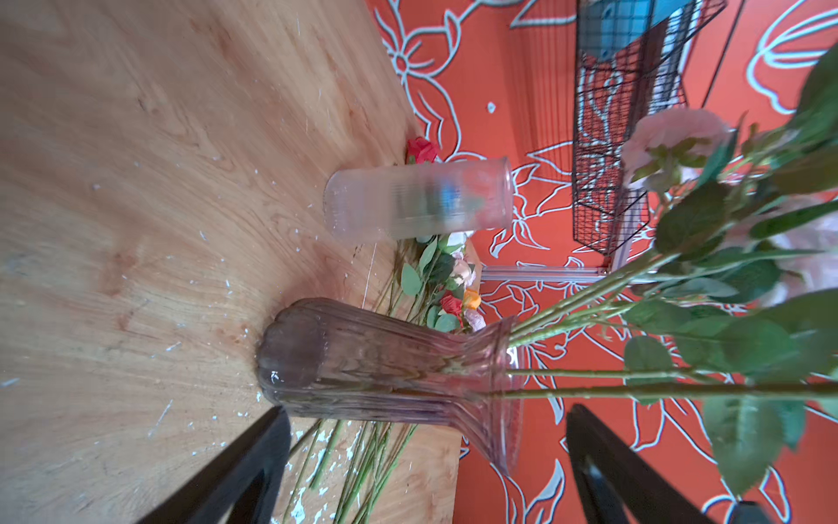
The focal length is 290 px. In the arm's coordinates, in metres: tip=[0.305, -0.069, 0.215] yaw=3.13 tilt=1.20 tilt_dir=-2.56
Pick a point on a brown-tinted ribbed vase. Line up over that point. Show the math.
Brown-tinted ribbed vase: at (347, 363)
Going straight down, the gripper lands at: (115, 355)
Gap right in the image ~ 0.102 m
Gap up in the image ~ -0.019 m
Image right, in the arm's axes = (cos(yaw), sin(yaw)) = (cos(3.13), sin(3.13)) = (-1.000, 0.012)
Image up, in the arm's axes = (-sin(yaw), cos(yaw)) = (-0.012, -1.000)
Move = gap right * image right + gap up * image up = 0.102 * (-1.000, 0.012) + (-0.019) * (-0.012, -1.000) = (-0.102, 0.020) m
New position = tip + move = (0.305, -0.069) + (-0.102, 0.020) = (0.203, -0.049) m
Distance to move = sqrt((-0.102)**2 + 0.020**2) = 0.104 m
Lined up already (within 0.02 m)? 0.104 >= 0.02, so no
